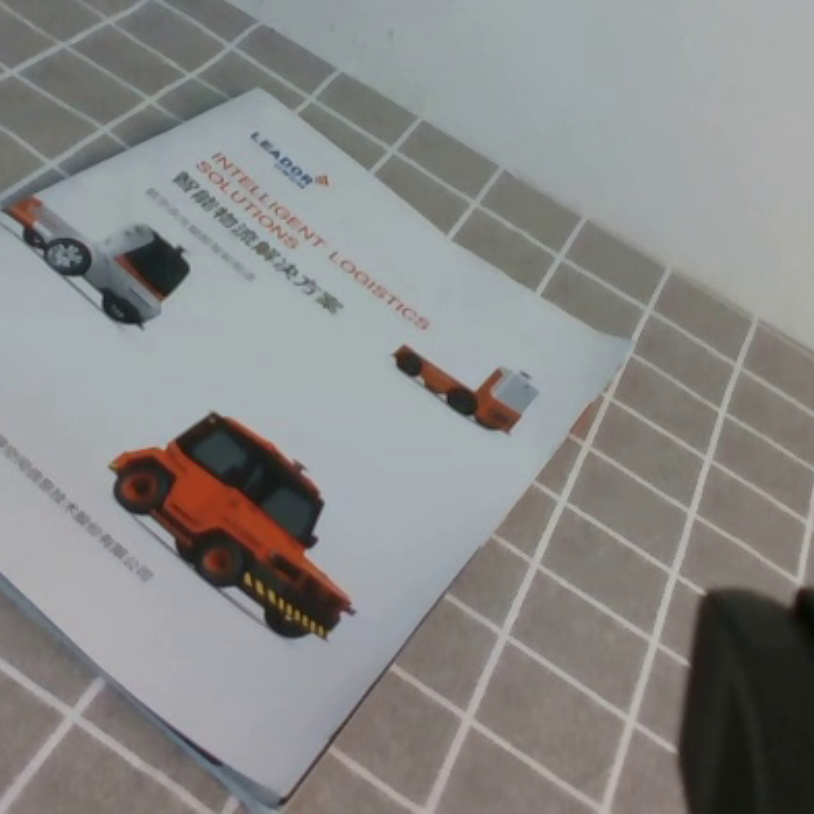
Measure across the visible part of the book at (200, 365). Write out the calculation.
True size ≈ 20.4 cm
Opposite edges: (12, 202), (449, 583)
Apparent size = √((449 - 12)² + (583 - 202)²) = 580 px
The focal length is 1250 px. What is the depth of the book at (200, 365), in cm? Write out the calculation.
Depth = focal length × true size / apparent size = 1250 × 20.4 / 580 = 44.0 cm
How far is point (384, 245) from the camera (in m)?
0.537
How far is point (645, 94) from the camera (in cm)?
57.0
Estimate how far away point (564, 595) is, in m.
0.436
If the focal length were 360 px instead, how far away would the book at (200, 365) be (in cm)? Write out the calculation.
Depth = focal length × true size / apparent size = 360 × 20.4 / 580 = 12.7 cm
